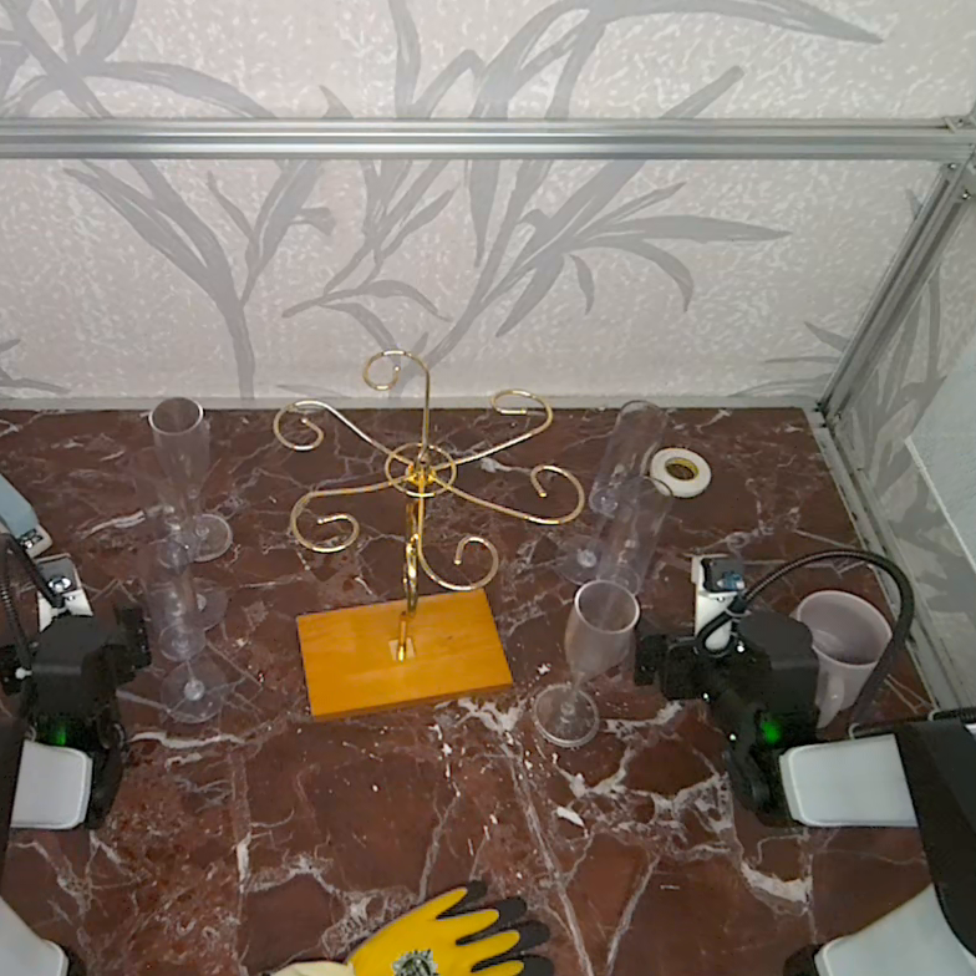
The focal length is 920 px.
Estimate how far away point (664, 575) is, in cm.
106.8
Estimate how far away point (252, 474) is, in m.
1.170
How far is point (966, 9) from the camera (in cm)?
88.4
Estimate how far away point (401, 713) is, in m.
0.954
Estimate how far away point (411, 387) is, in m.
1.259
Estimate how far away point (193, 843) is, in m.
0.874
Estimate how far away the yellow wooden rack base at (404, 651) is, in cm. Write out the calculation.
Edge pixels: (303, 668), (505, 634)
Actual size ≈ 22.5 cm
Apparent size = √((505 - 303)² + (668 - 634)²) = 205 px
Depth = focal length × actual size / apparent size = 920 × 22.5 / 205 = 101.0 cm
